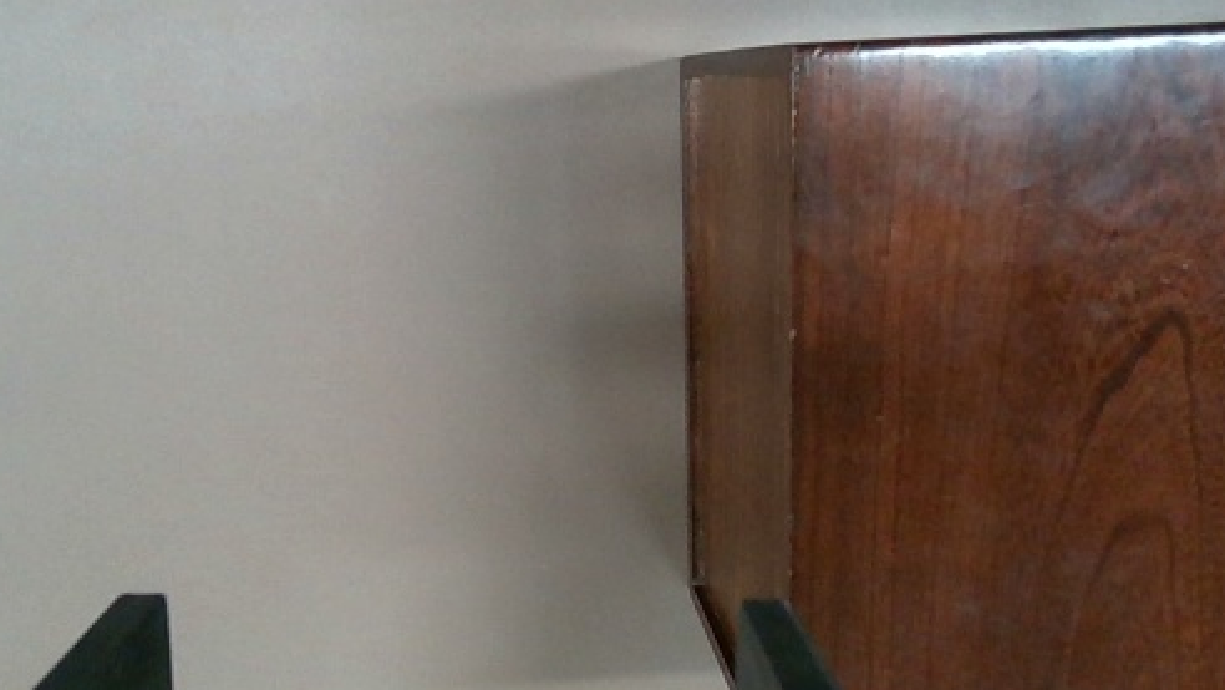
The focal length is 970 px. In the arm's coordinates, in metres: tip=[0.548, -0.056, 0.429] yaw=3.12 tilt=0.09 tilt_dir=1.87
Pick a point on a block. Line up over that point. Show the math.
Block: at (994, 267)
Where the gripper would land: (477, 266)
Gap right in the image ≈ 0.210 m
Gap up in the image ≈ 0.027 m
Image right, in the arm's axes = (cos(yaw), sin(yaw)) = (cos(3.12), sin(3.12)) = (-1.000, 0.022)
Image up, in the arm's axes = (-sin(yaw), cos(yaw)) = (-0.022, -1.000)
Move = gap right × image right + gap up × image up = 0.210 × (-1.000, 0.022) + 0.027 × (-0.022, -1.000) = (-0.211, -0.022) m
New position = tip + move = (0.548, -0.056) + (-0.211, -0.022) = (0.337, -0.078) m
Length of the move = √((-0.211)² + (-0.022)²) = 0.212 m
Lined up already (within 0.02 m)? 0.212 ≥ 0.02, so no
